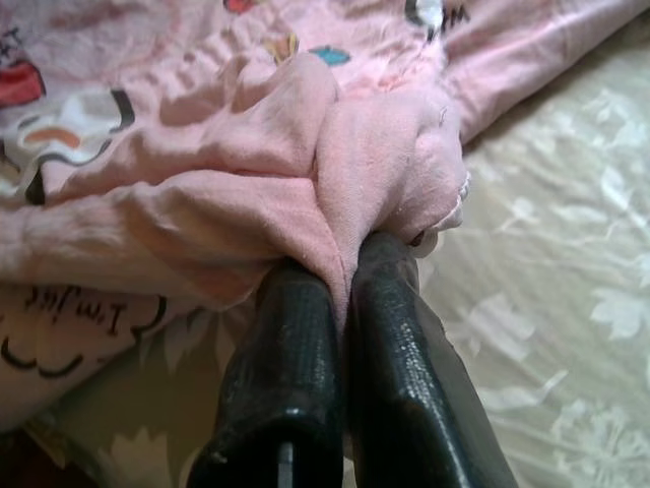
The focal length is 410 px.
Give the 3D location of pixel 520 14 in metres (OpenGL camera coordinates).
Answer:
(0.188, 0.212, -0.374)

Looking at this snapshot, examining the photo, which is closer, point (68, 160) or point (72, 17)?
point (68, 160)

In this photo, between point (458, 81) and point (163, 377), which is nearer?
point (163, 377)

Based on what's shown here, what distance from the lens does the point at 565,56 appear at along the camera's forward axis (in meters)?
0.371

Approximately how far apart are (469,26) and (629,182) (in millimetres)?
197

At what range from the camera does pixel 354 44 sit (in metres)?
0.360

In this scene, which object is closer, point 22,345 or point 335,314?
point 335,314

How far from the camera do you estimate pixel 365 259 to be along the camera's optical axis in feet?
0.239

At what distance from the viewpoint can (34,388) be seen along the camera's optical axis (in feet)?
0.855

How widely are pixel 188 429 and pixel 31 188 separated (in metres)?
0.212

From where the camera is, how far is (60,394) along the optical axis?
0.271 meters

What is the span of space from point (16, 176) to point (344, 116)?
0.312m

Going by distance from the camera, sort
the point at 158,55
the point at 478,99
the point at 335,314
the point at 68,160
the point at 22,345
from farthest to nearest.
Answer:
the point at 158,55, the point at 478,99, the point at 68,160, the point at 22,345, the point at 335,314

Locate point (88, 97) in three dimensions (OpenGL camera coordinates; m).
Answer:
(-0.190, 0.118, -0.331)

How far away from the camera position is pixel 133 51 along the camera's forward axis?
44.2 cm

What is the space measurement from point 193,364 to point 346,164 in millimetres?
243

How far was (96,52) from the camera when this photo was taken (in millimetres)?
444

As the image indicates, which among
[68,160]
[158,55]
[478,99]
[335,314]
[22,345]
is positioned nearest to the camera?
[335,314]

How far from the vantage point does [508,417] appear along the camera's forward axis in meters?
0.248

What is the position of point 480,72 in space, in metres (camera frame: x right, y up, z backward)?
(0.145, 0.151, -0.360)

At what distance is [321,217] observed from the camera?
75 millimetres

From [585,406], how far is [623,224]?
0.487 feet

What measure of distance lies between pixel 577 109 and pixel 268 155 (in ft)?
1.272
